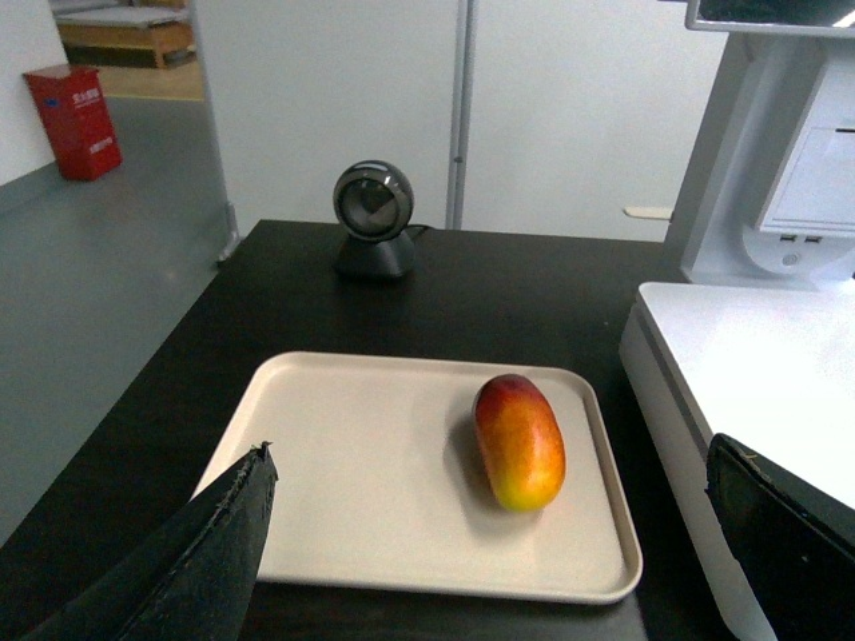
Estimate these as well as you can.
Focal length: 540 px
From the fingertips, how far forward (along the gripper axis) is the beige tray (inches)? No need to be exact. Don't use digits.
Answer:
Eight inches
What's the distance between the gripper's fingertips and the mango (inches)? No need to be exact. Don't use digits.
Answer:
Eleven inches
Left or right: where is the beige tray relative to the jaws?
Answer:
Left
